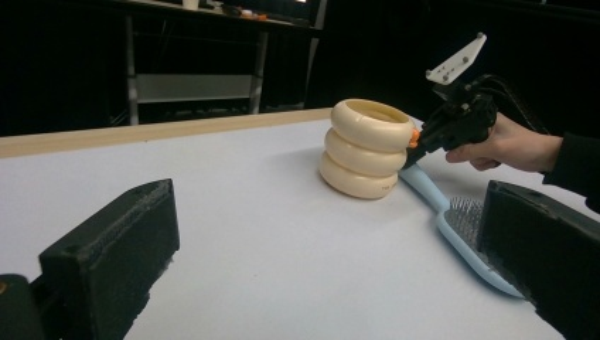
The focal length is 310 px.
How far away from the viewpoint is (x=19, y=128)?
1163mm

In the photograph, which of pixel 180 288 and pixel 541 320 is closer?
pixel 180 288

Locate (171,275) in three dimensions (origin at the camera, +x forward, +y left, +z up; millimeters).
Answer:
(230, 96, -79)

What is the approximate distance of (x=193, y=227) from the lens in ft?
0.913

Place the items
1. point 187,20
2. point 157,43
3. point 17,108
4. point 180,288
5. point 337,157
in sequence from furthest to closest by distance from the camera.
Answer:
1. point 157,43
2. point 17,108
3. point 187,20
4. point 337,157
5. point 180,288

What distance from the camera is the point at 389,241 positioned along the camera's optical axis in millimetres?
319

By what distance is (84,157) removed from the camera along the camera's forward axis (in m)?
0.337

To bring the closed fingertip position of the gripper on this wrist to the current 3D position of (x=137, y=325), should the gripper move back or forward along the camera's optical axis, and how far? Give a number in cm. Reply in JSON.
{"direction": "forward", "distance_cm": 7.9}

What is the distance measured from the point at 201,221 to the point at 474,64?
1.394 meters

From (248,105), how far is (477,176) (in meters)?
1.928

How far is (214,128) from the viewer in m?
0.518

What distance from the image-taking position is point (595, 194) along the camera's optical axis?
365 mm

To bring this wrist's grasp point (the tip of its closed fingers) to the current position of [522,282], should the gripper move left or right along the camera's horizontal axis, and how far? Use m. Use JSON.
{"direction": "right", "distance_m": 0.047}

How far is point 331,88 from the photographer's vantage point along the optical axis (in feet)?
5.763

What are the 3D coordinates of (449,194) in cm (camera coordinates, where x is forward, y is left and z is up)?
(44.1, -21.5, -3.5)

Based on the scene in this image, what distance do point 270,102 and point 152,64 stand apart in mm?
1045

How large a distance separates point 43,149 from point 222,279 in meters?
0.275

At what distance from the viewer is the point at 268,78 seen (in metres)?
2.373

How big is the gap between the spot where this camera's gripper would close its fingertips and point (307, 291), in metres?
0.157

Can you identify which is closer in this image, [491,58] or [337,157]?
[337,157]

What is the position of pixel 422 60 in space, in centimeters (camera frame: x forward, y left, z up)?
(146.7, -58.7, 52.7)

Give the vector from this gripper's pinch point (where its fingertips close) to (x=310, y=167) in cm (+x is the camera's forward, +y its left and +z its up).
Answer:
(31.2, -0.5, 1.1)

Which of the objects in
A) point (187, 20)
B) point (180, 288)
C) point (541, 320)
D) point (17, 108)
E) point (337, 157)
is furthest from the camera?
point (17, 108)

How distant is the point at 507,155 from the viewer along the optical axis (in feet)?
1.288

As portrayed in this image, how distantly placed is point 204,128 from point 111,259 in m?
0.477

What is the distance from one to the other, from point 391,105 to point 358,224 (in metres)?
1.431
